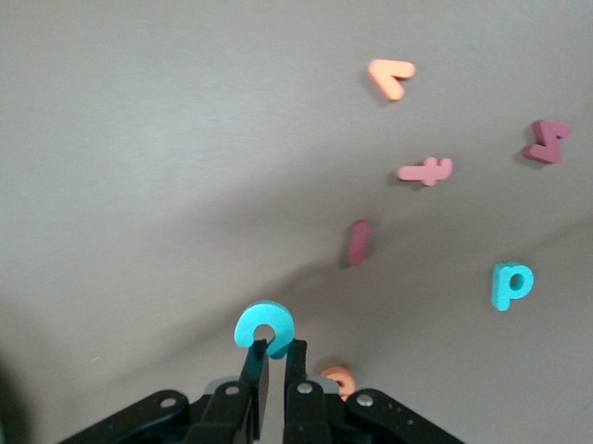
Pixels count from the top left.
> How far do you reckon point (377, 271) is from point (386, 281) in millimetres?
Somewhere around 10 mm.
> If I'm looking through this camera, how far away is point (405, 238) in millimetres?
Maybe 233 mm.
> From this vantage point, how far off is point (75, 275) in millimetres?
Depth: 220 mm.
> Give me the direct distance from point (405, 238) to point (472, 115). Use millimetres.
Close to 87 mm.
> What's the z-distance of point (386, 281) from the camera in millimetres?
Roughly 237 mm from the viewpoint.
> Where along the depth axis is point (377, 271), counting from the camera in millimetres?
Around 235 mm.
> How far are point (168, 137) and point (75, 275) from each other in millimetres?
About 103 mm.
> Find the depth of point (472, 115). Use millimetres.
Depth: 223 mm.
